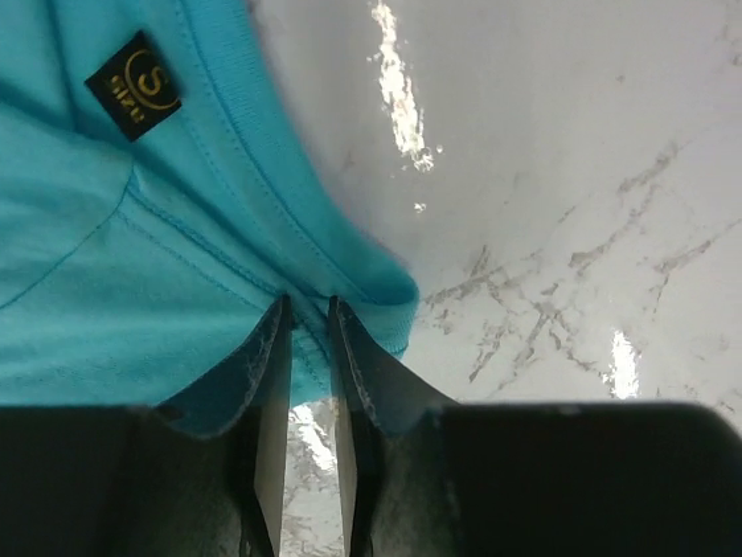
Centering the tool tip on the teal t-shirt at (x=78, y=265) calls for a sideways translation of 6.3 cm to the left.
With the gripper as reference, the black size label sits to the left.
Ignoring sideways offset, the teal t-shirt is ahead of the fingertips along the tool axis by 0.6 cm.
